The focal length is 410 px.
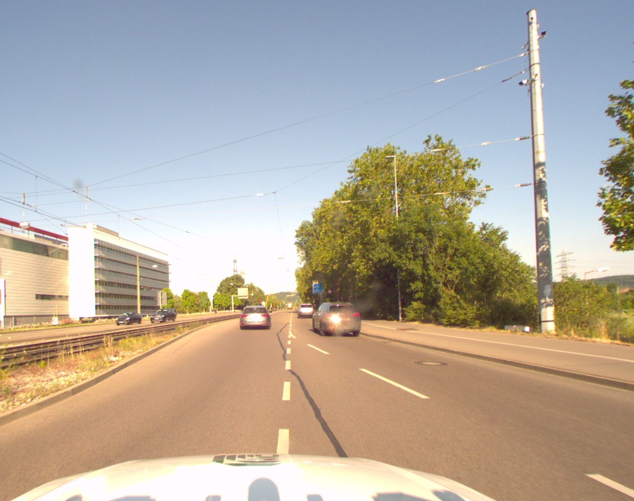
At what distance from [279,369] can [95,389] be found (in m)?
4.07

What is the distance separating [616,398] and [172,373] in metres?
7.90

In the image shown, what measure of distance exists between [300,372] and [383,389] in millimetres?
2178

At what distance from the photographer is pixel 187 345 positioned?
14201 millimetres

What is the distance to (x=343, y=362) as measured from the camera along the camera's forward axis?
10.6 metres

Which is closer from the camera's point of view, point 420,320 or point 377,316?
point 420,320

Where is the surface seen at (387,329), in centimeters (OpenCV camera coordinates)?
(348, 411, 2179)

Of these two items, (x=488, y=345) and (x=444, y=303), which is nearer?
(x=488, y=345)

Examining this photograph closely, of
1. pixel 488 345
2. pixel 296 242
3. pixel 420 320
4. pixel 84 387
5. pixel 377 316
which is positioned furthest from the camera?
pixel 296 242

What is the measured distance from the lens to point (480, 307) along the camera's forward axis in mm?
21371

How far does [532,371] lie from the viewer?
9.69 m

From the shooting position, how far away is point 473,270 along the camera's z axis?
27.3 m

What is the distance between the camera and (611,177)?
1503cm

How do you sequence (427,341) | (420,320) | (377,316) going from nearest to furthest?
(427,341), (420,320), (377,316)

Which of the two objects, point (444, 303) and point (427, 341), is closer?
point (427, 341)

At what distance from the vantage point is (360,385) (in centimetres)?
761

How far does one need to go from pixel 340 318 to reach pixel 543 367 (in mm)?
9392

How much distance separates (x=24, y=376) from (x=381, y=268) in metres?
27.5

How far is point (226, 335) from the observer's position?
1903 cm

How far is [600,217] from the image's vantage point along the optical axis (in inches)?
555

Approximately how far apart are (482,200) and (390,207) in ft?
21.2

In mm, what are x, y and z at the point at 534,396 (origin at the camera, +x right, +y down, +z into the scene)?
(3404, 2337, 7073)

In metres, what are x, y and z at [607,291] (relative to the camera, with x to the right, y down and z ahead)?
(13.97, 2.18, 23.06)
